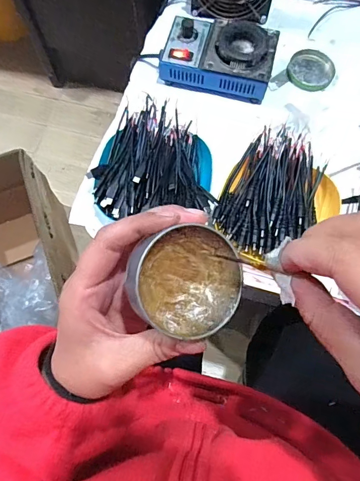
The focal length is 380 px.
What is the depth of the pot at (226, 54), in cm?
52.5
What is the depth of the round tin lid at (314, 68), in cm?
55.8
